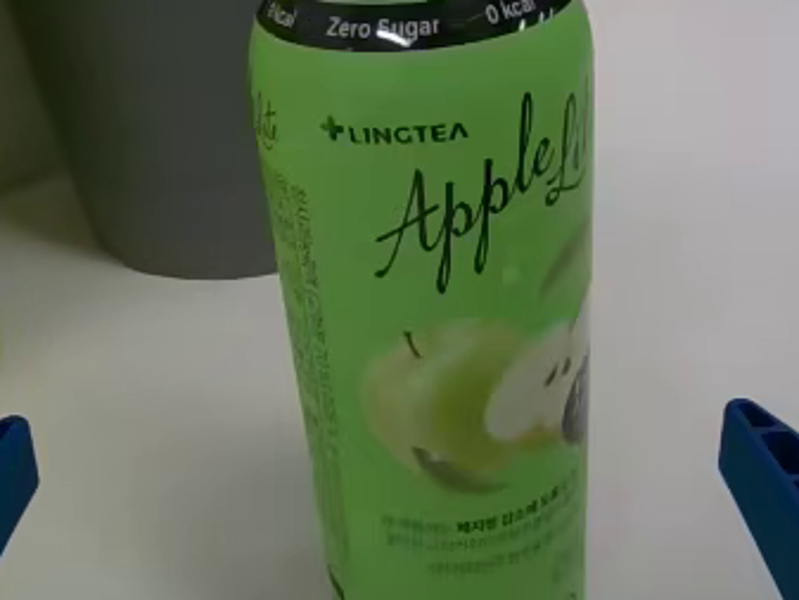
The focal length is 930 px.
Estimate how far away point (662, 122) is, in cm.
48.4
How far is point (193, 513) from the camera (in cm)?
27.3
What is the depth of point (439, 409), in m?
0.173
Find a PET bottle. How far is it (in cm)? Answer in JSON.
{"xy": [432, 238], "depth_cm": 15.6}
